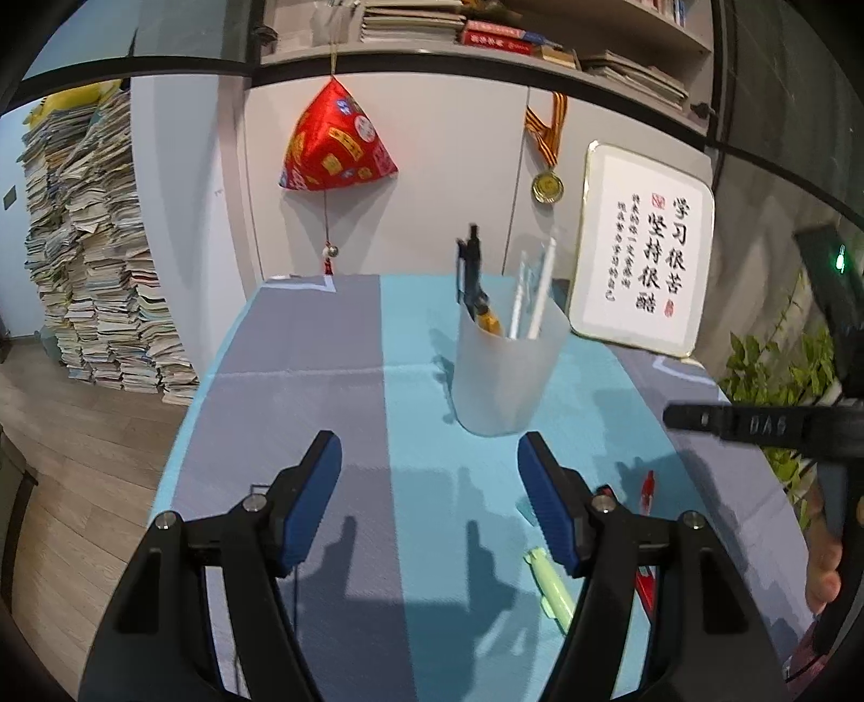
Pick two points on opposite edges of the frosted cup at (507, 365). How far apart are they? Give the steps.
Actual span ~ 6.7 cm
Edges: (455, 361), (552, 370)
Span in the image = sqrt((552 - 455)**2 + (370 - 361)**2) = 97 px
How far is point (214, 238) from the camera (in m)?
0.503
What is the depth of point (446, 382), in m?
0.292
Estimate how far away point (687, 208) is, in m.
0.295
